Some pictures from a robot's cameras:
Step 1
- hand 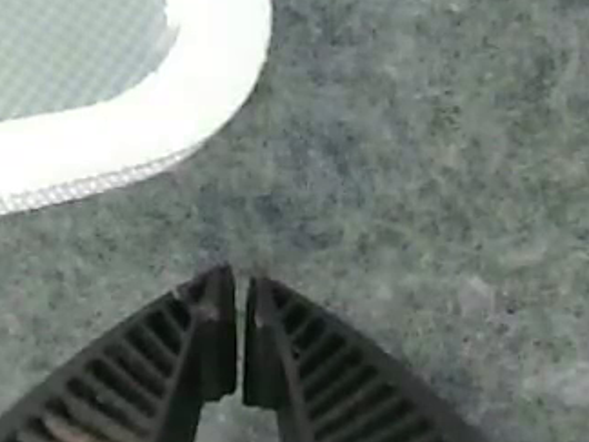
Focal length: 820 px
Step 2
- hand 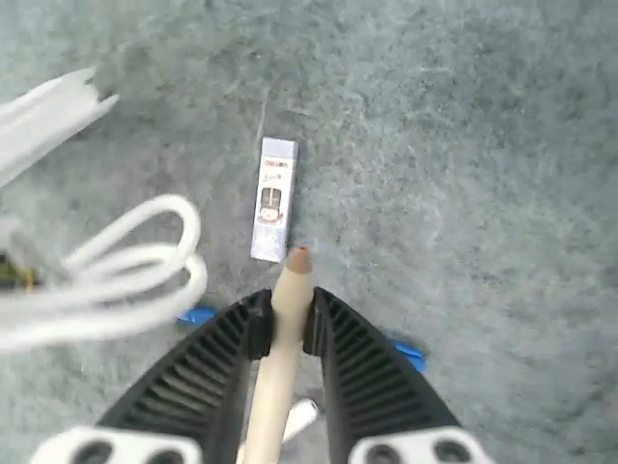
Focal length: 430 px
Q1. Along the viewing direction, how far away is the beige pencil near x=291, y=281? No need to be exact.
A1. 126 mm

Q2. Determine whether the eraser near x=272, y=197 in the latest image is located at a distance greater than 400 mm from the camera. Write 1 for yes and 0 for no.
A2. 0

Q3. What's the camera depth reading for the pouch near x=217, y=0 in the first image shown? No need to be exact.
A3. 131 mm

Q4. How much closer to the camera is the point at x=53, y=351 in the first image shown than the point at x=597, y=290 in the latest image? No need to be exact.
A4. 85 mm

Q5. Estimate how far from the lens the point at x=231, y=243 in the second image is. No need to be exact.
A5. 237 mm

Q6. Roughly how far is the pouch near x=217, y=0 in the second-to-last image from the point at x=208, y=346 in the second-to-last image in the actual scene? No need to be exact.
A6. 55 mm

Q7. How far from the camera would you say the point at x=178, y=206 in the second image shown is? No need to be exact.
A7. 237 mm

